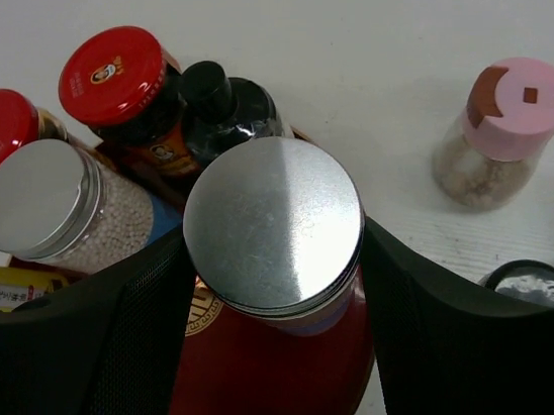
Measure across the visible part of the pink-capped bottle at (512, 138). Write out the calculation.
True size ≈ 5.0 cm
Opposite edges: (464, 109), (540, 155)
Size in pixels = √((540 − 464)² + (155 − 109)²) = 89 px
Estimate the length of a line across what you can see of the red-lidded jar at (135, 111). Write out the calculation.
True size ≈ 6.1 cm
Opposite edges: (112, 143), (174, 60)
Size in pixels = √((174 − 112)² + (143 − 60)²) = 104 px
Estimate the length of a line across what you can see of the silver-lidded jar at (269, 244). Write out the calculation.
True size ≈ 5.8 cm
Opposite edges: (247, 314), (304, 142)
Size in pixels = √((304 − 247)² + (314 − 142)²) = 181 px
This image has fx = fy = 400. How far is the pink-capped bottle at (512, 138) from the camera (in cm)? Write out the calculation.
Depth = focal length × true size ÷ size in pixels = 400 × 5.0 ÷ 89 = 22.5 cm
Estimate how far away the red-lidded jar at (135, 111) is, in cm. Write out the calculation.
Depth = focal length × true size ÷ size in pixels = 400 × 6.1 ÷ 104 = 23.5 cm
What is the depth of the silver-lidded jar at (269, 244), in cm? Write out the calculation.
Depth = focal length × true size ÷ size in pixels = 400 × 5.8 ÷ 181 = 12.8 cm
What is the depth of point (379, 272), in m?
0.092
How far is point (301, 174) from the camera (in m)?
0.129
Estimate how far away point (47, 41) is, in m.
0.458
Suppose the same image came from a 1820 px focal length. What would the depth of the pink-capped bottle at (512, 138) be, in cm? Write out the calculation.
Depth = focal length × true size ÷ size in pixels = 1820 × 5.0 ÷ 89 = 102.2 cm
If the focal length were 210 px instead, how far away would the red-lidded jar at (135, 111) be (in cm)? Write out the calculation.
Depth = focal length × true size ÷ size in pixels = 210 × 6.1 ÷ 104 = 12.3 cm
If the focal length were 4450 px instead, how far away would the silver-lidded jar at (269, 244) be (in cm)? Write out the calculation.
Depth = focal length × true size ÷ size in pixels = 4450 × 5.8 ÷ 181 = 142.6 cm
